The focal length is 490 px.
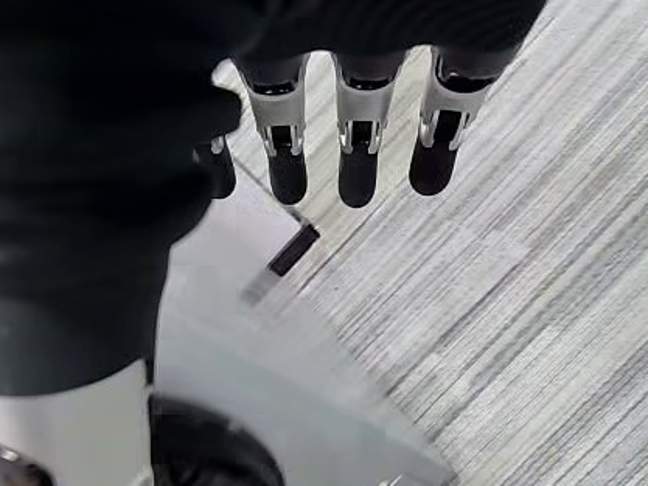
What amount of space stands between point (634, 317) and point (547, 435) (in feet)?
0.591

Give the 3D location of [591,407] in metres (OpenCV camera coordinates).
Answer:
(0.319, 0.196, 0.572)

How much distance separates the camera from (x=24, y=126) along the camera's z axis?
0.153 feet

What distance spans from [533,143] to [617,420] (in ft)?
1.516

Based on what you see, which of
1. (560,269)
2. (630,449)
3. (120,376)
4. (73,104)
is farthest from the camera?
(560,269)

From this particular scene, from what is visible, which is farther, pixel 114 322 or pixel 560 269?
pixel 560 269

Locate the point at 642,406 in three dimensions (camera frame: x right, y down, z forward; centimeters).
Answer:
(36.2, 18.6, 54.7)

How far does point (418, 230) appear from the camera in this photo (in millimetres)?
868

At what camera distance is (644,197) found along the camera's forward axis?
685mm

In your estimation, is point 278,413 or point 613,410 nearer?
point 278,413

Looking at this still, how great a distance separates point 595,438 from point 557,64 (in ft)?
2.105

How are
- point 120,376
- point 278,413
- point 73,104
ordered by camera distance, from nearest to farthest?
1. point 73,104
2. point 120,376
3. point 278,413

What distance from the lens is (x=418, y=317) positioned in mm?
770

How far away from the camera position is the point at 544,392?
0.609 metres

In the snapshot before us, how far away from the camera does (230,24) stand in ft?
0.180

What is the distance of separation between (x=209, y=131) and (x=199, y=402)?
29.6cm

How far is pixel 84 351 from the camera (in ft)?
0.209

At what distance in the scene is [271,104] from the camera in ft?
0.440

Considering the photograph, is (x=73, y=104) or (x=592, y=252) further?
(x=592, y=252)

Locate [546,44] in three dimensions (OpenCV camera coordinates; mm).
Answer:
(397, -350, 952)

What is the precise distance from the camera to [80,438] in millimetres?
69

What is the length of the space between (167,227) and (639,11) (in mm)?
1037

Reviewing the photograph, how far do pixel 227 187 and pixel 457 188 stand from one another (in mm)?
778
